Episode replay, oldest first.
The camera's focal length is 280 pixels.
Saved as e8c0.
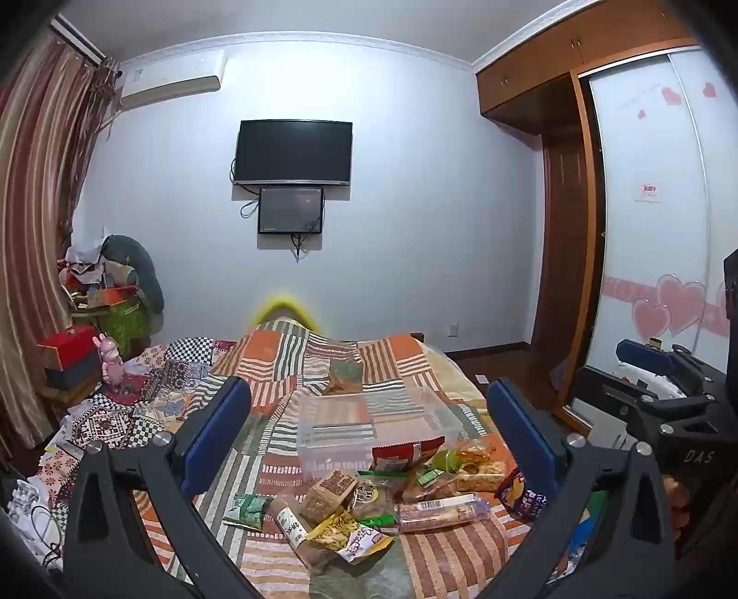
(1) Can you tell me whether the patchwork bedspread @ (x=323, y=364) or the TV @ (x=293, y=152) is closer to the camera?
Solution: patchwork bedspread
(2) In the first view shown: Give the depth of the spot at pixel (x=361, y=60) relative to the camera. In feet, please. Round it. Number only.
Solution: 5
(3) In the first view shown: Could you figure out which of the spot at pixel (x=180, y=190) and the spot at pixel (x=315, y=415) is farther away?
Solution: spot at pixel (x=180, y=190)
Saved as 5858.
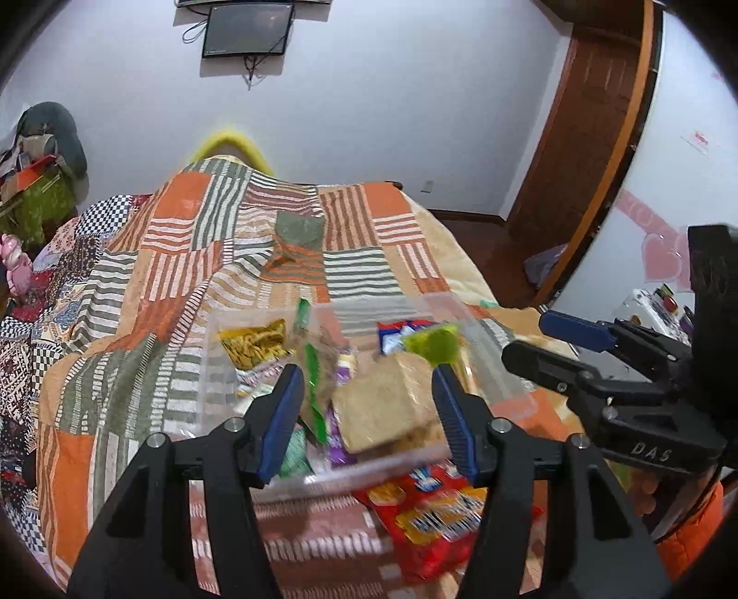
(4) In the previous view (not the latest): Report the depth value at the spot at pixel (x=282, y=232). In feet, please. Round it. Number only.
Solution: 5
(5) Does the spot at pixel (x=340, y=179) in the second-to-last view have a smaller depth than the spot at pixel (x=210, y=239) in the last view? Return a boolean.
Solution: false
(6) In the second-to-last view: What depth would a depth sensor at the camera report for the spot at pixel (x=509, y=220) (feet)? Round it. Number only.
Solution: 7
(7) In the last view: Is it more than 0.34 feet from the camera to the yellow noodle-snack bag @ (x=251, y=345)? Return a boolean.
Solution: true
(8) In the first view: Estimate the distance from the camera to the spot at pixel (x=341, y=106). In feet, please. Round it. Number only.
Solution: 5
